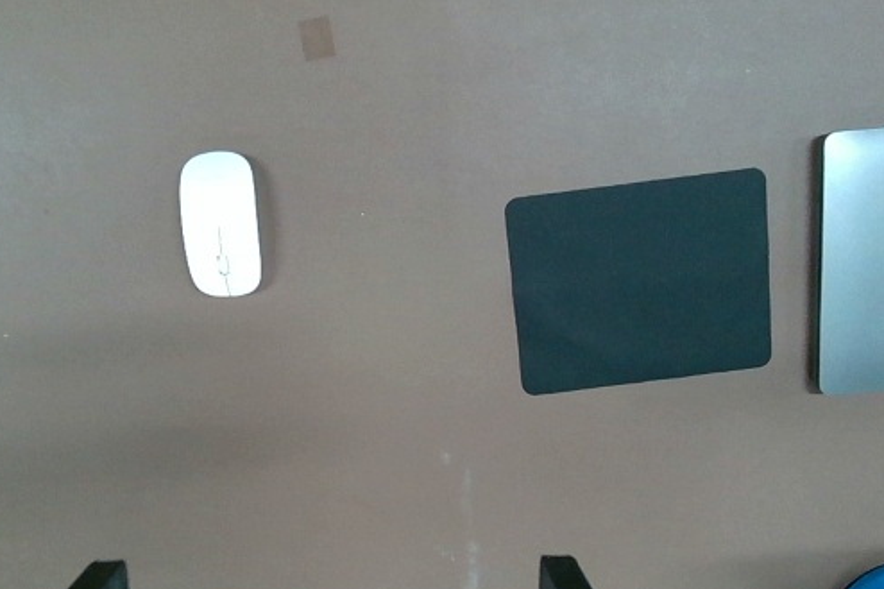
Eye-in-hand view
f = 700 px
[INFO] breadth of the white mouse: 2.3 in.
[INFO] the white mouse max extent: 4.4 in.
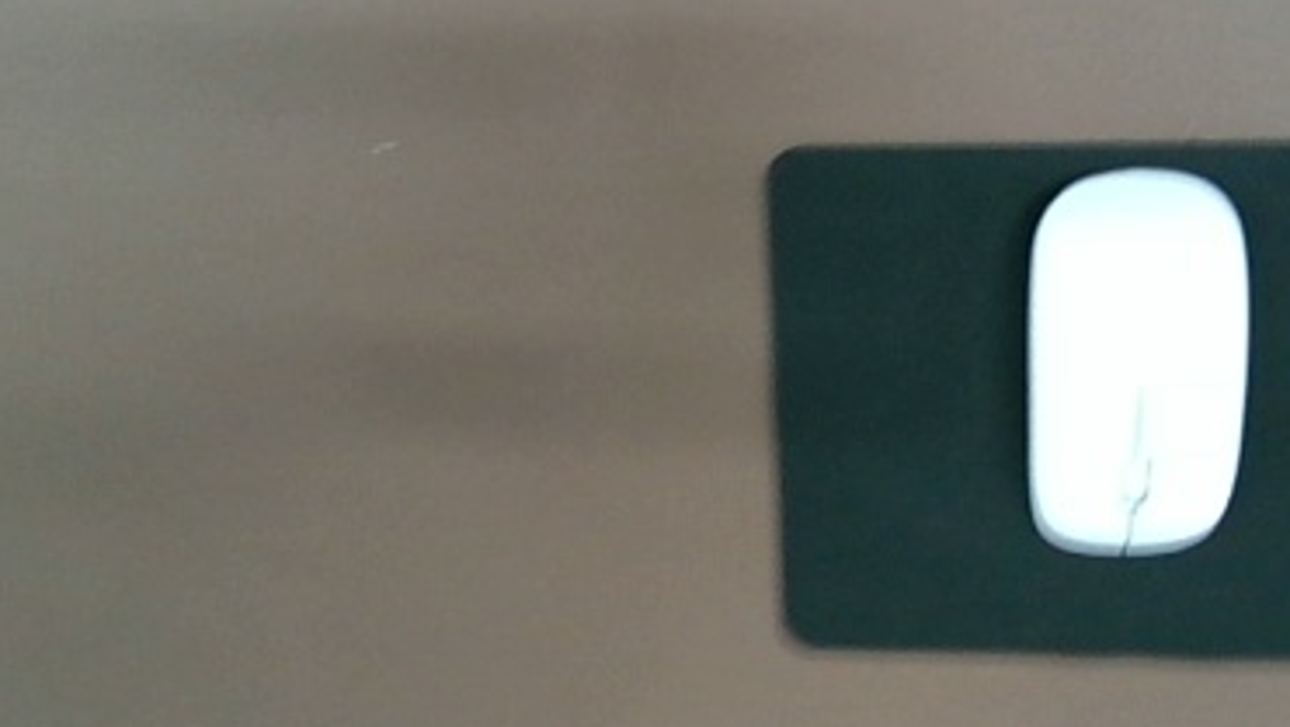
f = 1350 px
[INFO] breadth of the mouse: 2.3 in.
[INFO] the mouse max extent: 4.5 in.
